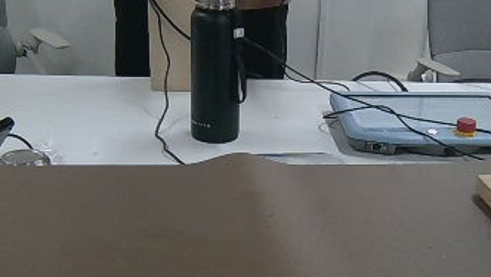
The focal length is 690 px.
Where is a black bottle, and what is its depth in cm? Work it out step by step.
Position in the image: (218, 74)
Edges: (191, 59), (241, 59)
Size in pixels = 241 - 191 = 50 px
Actual size ≈ 7.0 cm
Depth = focal length × actual size / size in pixels = 690 × 7.0 / 50 = 96.6 cm
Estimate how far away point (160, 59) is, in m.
1.195
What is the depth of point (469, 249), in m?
0.537
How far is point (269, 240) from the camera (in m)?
0.528
